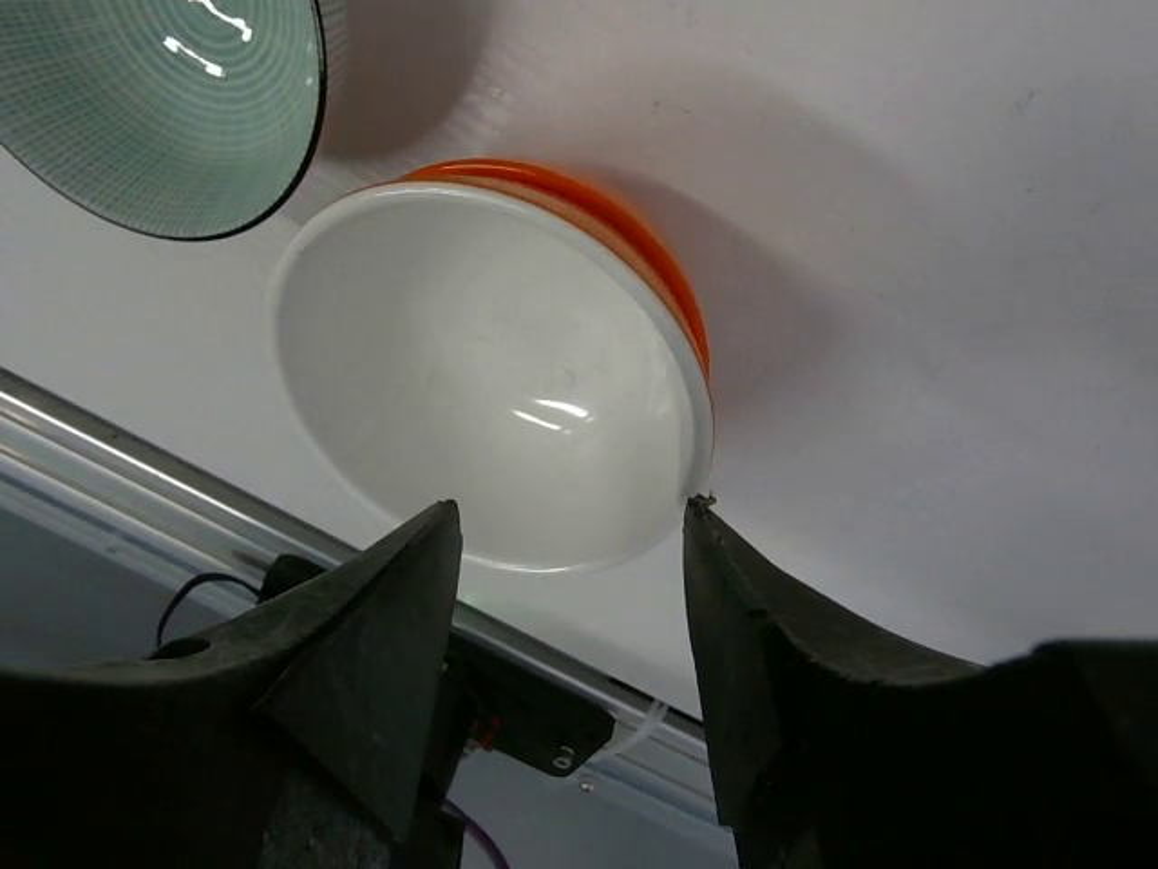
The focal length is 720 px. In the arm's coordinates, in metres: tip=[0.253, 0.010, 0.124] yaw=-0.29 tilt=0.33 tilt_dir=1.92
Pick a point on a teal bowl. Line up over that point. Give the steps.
Teal bowl: pixel (167, 113)
Going straight down, the gripper lands at: (650, 295)
Offset right in the picture: about -0.142 m
Offset up in the picture: about 0.060 m
Picture right, in the arm's axes = (cos(yaw), sin(yaw)) = (cos(-0.29), sin(-0.29)) = (0.958, -0.286)
Picture up, in the arm's axes = (-sin(yaw), cos(yaw)) = (0.286, 0.958)
Move = offset right * picture right + offset up * picture up = -0.142 * (0.958, -0.286) + 0.060 * (0.286, 0.958) = (-0.119, 0.098) m
Target = tip + move = (0.253, 0.010) + (-0.119, 0.098) = (0.134, 0.108) m
Distance to move = sqrt((-0.119)^2 + 0.098^2) = 0.154 m
Lined up before moving (within 0.02 m)? 0.154 >= 0.02, so no
